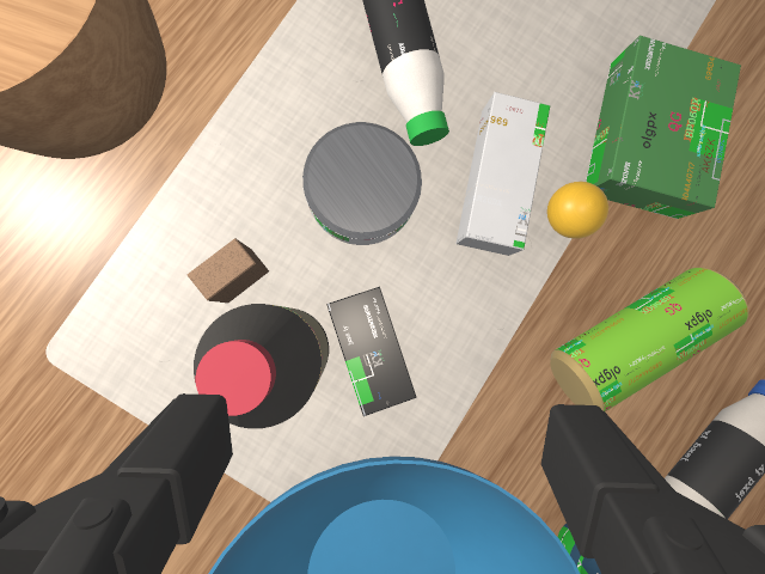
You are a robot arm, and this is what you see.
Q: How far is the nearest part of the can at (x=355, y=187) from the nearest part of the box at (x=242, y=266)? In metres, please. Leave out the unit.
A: 0.051
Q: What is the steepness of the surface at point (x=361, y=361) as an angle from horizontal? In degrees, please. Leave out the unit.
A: 0
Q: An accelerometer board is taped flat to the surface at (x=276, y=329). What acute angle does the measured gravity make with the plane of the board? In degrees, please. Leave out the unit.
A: 32
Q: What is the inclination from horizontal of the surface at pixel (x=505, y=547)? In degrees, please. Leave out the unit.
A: 54
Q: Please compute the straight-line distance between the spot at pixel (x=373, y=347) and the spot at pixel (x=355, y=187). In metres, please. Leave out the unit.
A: 0.114
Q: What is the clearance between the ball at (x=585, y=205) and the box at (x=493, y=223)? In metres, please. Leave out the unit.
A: 0.017
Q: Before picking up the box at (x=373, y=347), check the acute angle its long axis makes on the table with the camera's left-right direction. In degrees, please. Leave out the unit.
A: 72
